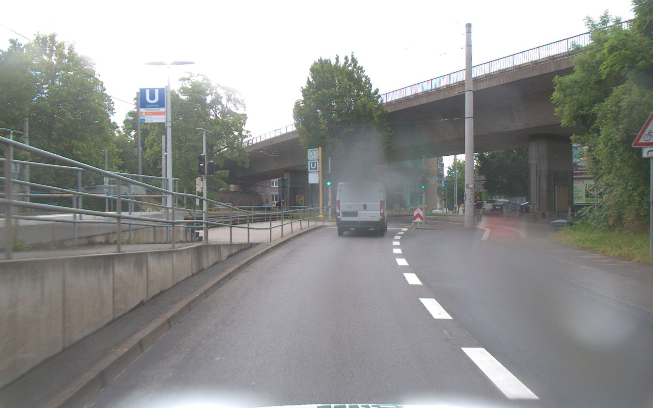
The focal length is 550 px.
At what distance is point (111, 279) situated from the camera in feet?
19.2

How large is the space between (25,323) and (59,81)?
48.3 metres

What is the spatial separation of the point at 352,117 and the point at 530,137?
48.2 feet

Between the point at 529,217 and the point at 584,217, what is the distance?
23.4 metres

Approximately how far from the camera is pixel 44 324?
4.44 meters

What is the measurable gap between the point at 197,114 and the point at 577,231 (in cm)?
5413

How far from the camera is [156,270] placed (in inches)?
298

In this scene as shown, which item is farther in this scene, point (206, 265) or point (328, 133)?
point (328, 133)

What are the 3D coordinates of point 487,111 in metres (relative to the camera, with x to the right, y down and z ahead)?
(12.24, -6.64, 43.07)

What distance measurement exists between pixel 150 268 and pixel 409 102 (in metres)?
40.0

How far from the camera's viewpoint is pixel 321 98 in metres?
38.5

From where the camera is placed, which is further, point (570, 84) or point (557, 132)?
point (557, 132)

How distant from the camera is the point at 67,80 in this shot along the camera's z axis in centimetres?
4416

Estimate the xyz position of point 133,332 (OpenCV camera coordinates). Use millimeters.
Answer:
(-2041, 1289, 5662)

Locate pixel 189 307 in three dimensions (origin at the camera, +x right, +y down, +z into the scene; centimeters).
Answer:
(-186, 133, 717)

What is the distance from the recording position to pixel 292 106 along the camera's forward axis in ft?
133

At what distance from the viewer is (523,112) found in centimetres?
4032

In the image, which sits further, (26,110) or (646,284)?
(26,110)

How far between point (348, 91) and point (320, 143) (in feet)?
14.2

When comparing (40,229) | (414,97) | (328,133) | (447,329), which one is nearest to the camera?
(447,329)

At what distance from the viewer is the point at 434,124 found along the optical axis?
4863 cm

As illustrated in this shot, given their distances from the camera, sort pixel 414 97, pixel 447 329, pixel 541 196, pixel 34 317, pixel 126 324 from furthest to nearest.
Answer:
pixel 414 97, pixel 541 196, pixel 447 329, pixel 126 324, pixel 34 317

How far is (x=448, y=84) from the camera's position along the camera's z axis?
1659 inches
